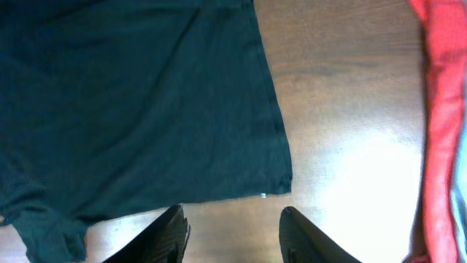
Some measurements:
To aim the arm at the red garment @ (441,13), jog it 0.236 meters to the right and 0.081 meters up.
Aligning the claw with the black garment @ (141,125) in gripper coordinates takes 0.137 meters to the left and 0.070 meters down.
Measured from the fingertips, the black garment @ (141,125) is 0.298 meters away.
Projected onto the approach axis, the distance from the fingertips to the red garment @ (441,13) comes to 0.226 meters.
